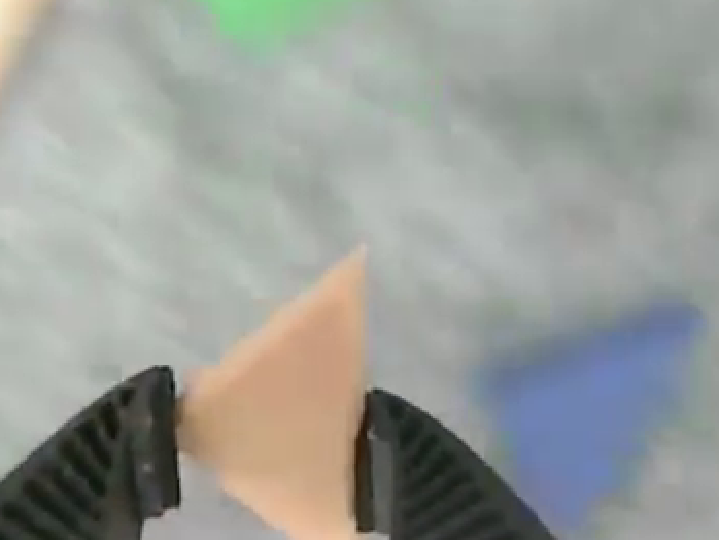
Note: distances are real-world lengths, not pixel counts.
<question>How far would I have to move to get from the spot at (281, 176) to the spot at (584, 178) in a straight line? Answer in a sentence.</question>
<answer>A straight line from the spot at (281, 176) to the spot at (584, 178) would be 0.061 m long.</answer>
<question>Where along the depth axis is the spot at (584, 178), counting from the camera? Answer in a sentence.</question>
<answer>The z-distance from the camera to the spot at (584, 178) is 0.190 m.</answer>
<question>Estimate the distance from the camera to the spot at (367, 235). Answer in a sentence.</question>
<answer>The camera depth at the spot at (367, 235) is 0.194 m.</answer>
<question>Give me the range from the camera to the spot at (143, 151). Answer in a sentence.</question>
<answer>The distance from the camera to the spot at (143, 151) comes out to 0.186 m.</answer>
